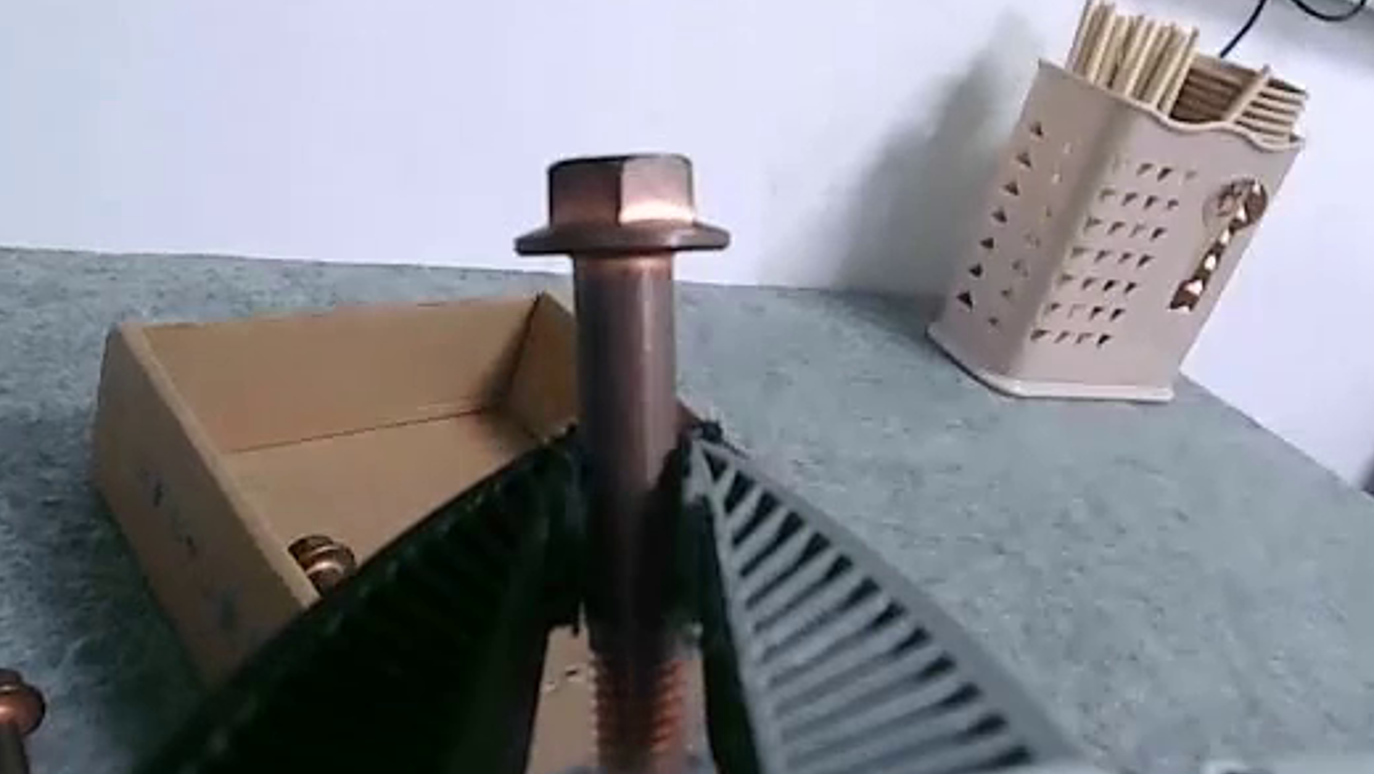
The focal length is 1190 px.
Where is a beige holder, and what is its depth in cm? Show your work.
Location: (1121, 212)
Endpoints: (1048, 393), (1164, 119)
Size in the image = √((1164 - 1048)² + (393 - 119)²) = 298 px
Real size ≈ 15.6 cm
Depth = focal length × real size / size in the image = 1190 × 15.6 / 298 = 62.3 cm
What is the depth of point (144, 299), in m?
0.45
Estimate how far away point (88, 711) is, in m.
0.27
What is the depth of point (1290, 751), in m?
0.40
